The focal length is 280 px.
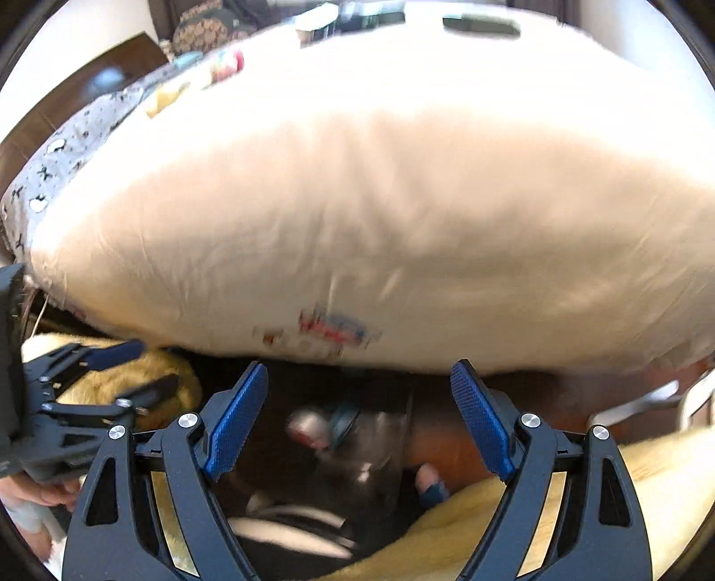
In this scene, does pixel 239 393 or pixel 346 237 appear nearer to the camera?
pixel 239 393

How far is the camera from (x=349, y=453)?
41.0 cm

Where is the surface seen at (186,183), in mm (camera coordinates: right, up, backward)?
(-94, 61, -122)

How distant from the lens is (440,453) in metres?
0.384

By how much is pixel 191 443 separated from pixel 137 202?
163 millimetres

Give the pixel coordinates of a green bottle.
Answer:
(481, 24)

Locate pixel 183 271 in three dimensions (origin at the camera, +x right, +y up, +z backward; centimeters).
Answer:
(-11.4, 1.5, -15.5)

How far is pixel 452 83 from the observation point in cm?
9.0

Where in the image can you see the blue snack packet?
(341, 420)

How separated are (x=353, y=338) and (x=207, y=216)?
0.410 feet

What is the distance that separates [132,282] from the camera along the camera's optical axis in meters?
0.174

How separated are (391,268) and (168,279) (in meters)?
0.155

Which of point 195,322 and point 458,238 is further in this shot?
point 195,322

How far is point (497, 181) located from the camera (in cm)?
9.0

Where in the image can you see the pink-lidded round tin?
(306, 429)

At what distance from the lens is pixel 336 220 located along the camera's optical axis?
0.114m

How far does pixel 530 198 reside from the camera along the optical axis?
0.088 m

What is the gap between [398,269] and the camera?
12.3cm

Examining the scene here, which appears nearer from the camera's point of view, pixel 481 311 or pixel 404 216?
pixel 404 216

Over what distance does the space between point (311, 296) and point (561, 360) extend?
0.187 m
